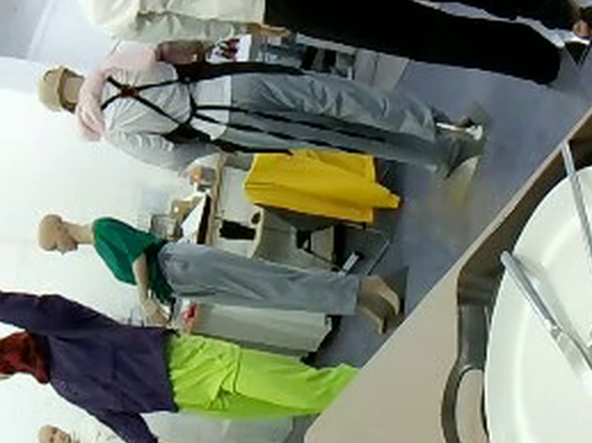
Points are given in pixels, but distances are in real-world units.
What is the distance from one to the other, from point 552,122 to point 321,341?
2.379 metres

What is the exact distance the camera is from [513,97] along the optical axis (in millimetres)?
2725

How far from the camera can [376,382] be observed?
3.504 feet

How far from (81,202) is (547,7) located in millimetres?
3651

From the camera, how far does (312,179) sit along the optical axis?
141.95 inches

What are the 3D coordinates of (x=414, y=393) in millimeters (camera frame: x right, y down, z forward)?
(134, 195, 921)

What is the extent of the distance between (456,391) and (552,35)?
173.0 cm

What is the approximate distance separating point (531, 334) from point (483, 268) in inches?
4.36

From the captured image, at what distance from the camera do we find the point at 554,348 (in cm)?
61.4

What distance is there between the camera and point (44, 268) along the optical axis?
544.8 cm

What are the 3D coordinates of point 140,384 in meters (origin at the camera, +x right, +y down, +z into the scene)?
(-0.597, 0.610, 3.080)

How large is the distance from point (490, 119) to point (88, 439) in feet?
11.099

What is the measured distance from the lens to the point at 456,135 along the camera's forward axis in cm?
285.7

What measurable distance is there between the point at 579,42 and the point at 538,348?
182.0 cm

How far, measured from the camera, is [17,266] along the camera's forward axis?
5.382 metres

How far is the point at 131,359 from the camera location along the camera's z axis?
3.070m

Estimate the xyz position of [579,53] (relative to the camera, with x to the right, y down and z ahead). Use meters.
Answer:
(0.811, -0.505, 2.293)

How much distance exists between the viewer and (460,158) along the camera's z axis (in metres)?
2.928
